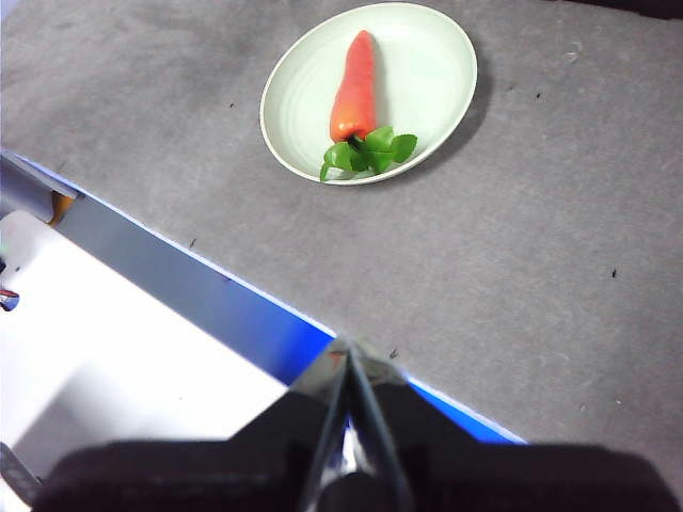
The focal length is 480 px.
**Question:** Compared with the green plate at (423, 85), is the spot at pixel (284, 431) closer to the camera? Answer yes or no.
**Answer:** yes

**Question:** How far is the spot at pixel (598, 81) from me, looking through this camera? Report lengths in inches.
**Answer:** It's 15 inches away.

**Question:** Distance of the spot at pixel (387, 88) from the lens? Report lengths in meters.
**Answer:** I'd estimate 0.45 meters.

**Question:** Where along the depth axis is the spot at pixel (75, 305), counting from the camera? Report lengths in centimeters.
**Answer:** Estimated at 45 centimeters.

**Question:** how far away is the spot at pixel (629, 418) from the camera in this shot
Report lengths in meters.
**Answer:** Looks like 0.30 meters.

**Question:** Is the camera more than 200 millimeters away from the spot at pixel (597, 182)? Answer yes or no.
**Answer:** yes

